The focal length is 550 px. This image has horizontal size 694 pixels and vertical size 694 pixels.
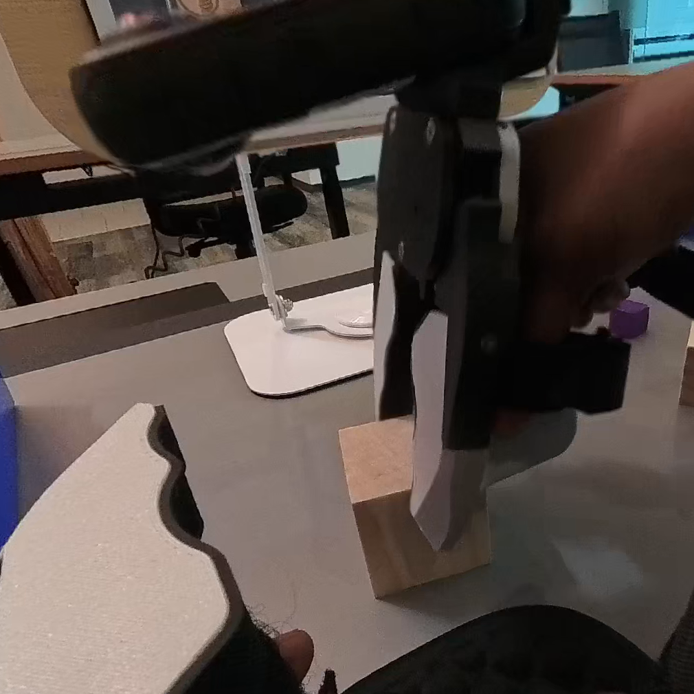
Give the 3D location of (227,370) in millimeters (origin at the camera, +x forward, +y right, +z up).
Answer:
(438, -81, -21)

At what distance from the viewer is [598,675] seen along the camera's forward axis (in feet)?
0.476

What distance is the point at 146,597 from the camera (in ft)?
0.254

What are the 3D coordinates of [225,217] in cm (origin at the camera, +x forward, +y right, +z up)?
(231.8, -41.7, 46.5)

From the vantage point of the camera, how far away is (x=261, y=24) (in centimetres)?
14.2

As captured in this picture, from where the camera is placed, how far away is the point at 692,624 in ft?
0.199

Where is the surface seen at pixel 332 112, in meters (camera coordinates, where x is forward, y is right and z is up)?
(0.380, -0.003, 0.144)

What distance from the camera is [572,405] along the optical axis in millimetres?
161

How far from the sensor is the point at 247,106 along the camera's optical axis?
0.147 meters

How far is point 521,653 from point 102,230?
4.871m

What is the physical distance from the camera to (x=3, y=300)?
3.331 metres

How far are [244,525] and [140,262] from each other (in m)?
3.626

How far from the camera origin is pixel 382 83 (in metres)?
0.151

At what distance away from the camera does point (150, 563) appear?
3.27 inches
